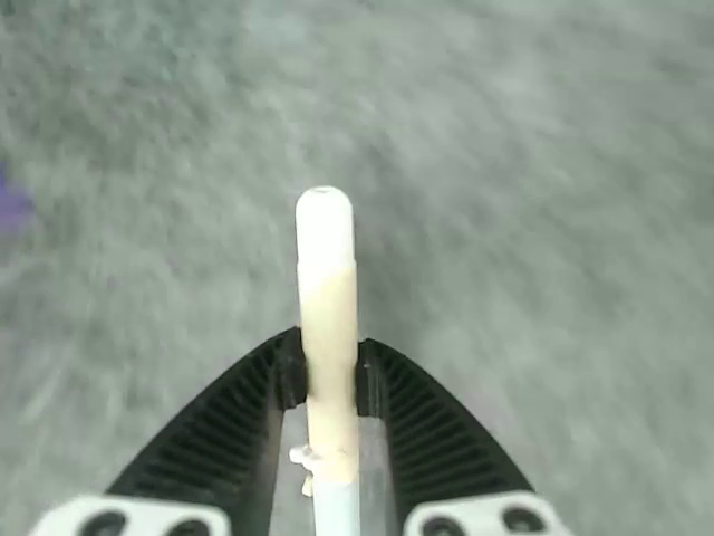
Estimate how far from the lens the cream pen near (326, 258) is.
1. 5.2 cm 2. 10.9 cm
2.
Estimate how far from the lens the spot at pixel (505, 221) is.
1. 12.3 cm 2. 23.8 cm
1.
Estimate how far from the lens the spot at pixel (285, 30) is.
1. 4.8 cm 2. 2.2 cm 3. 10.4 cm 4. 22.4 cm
3.
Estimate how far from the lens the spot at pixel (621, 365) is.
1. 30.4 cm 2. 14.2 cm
2.
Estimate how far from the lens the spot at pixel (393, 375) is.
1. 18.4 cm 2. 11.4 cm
2.
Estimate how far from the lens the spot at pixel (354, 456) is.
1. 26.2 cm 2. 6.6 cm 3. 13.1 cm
3.
